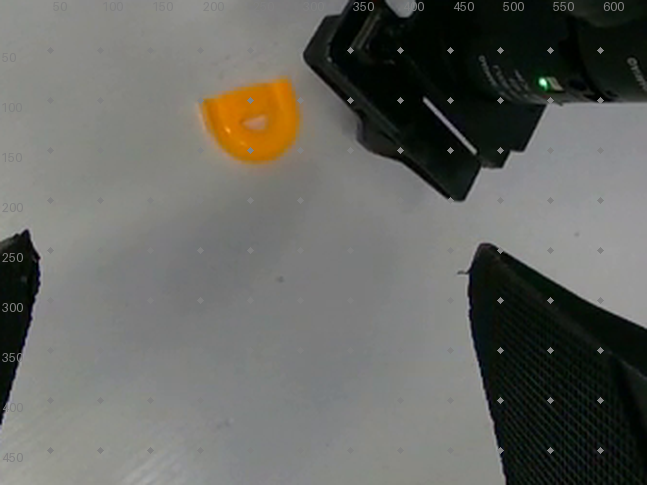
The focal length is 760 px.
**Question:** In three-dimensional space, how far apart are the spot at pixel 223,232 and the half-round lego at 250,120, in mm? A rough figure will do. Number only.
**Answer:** 59

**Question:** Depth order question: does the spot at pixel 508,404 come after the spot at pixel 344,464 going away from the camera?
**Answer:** No

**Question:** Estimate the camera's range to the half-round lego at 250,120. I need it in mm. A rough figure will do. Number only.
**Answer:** 385

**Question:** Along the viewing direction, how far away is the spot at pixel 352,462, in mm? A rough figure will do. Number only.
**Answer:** 407

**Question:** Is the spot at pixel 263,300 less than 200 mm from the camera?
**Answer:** No

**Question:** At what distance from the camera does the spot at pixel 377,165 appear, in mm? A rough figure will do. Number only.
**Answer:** 416

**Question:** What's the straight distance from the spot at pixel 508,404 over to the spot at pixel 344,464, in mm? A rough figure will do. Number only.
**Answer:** 293

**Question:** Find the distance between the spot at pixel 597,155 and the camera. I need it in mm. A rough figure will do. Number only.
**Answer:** 466

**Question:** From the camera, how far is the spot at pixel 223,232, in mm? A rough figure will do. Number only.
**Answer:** 386

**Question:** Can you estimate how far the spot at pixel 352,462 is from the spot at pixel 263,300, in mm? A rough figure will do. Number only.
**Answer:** 97

